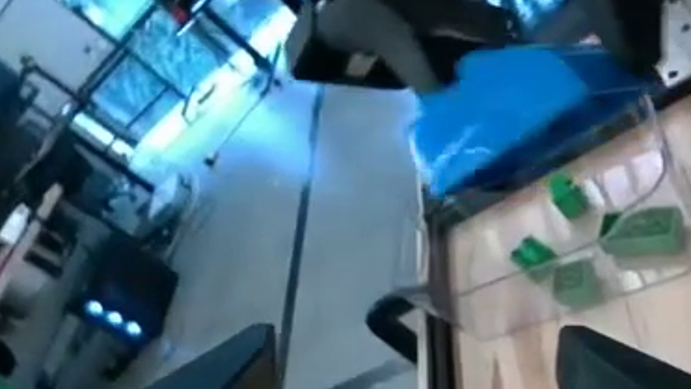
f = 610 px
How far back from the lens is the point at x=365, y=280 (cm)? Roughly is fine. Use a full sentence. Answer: Along the camera's viewing axis, the point at x=365, y=280 is 227 cm out.
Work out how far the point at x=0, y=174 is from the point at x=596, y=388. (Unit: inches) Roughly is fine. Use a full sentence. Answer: Between the point at x=0, y=174 and the point at x=596, y=388, the distance is 167 in.
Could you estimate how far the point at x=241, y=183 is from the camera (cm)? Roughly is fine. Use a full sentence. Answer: The estimated depth of the point at x=241, y=183 from the camera is 393 cm.
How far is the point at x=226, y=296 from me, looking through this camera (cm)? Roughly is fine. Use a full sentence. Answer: From the viewpoint of this photo, the point at x=226, y=296 is 306 cm away.
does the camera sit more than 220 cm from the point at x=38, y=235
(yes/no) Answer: Yes.
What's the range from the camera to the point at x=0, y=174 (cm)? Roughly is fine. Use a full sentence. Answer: The point at x=0, y=174 sits 374 cm from the camera.
